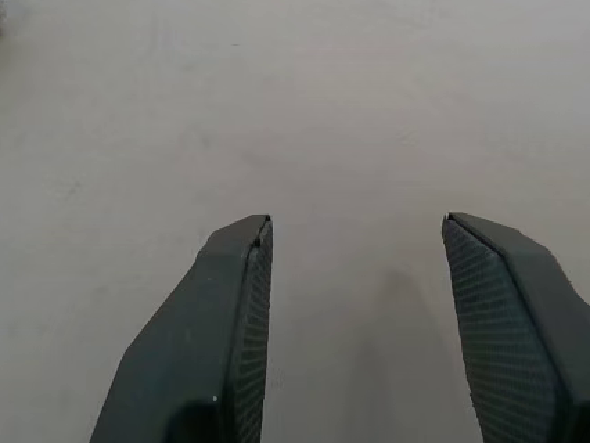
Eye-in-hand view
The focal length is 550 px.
Input: What is the depth value of pixel (4, 278)?
1) 11.1 cm 2) 24.6 cm 3) 16.5 cm
Output: 1
Input: Which has the lower depth value, pixel (262, 339) or pixel (7, 274)?
1) pixel (262, 339) 2) pixel (7, 274)
Output: 1
Input: Give the depth of pixel (27, 319) relative to the camera.
1) 10.4 cm 2) 39.3 cm 3) 16.2 cm 4) 25.2 cm
Output: 1
Input: What's the range from the camera to pixel (352, 213)?
1) 7.1 cm 2) 11.6 cm 3) 31.0 cm 4) 18.9 cm
Output: 2
Input: Using depth, how far is pixel (27, 319) from pixel (92, 254)?
1) 8.3 cm 2) 0.8 cm 3) 1.8 cm 4) 3.9 cm
Output: 3
Input: how far away is pixel (4, 278) from pixel (7, 274)
Output: 0.1 cm
Input: What's the camera's distance to pixel (92, 254)?
1) 34.2 cm 2) 11.5 cm 3) 19.9 cm
Output: 2
Input: Pixel (352, 213) to pixel (262, 339), how far?
1) 4.0 cm 2) 7.1 cm
Output: 1
